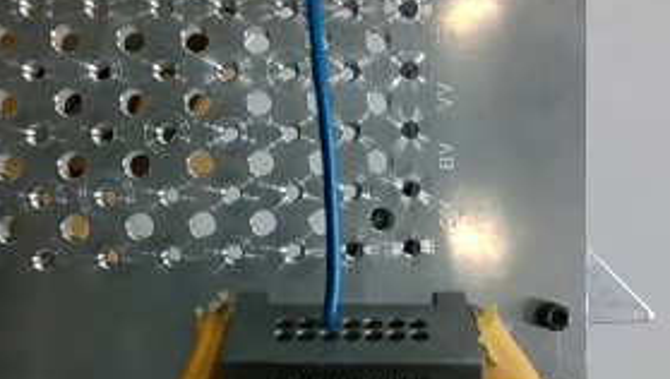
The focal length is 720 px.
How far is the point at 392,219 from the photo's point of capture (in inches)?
9.64

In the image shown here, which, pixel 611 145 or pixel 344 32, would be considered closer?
pixel 344 32

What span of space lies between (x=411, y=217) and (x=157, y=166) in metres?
0.086

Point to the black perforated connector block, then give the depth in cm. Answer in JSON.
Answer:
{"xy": [354, 353], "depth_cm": 11.0}

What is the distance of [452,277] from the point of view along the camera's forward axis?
24.7cm

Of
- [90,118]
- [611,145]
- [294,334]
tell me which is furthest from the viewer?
[611,145]

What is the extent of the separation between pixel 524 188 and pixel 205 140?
110 mm

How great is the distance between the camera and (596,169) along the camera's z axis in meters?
0.269

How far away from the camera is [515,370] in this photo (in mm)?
115

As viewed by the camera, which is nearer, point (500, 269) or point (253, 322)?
point (253, 322)

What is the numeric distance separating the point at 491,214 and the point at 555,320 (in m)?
0.043

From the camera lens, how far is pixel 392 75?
0.245 m

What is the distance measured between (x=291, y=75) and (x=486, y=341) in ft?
0.473

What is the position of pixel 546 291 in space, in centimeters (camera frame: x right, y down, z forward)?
(7.4, 3.6, 25.0)

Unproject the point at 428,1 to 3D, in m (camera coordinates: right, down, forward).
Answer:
(0.031, -0.063, 0.247)

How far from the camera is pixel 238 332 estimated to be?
117 mm

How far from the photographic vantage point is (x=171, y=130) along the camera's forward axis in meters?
0.237

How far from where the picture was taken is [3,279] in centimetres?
23.1
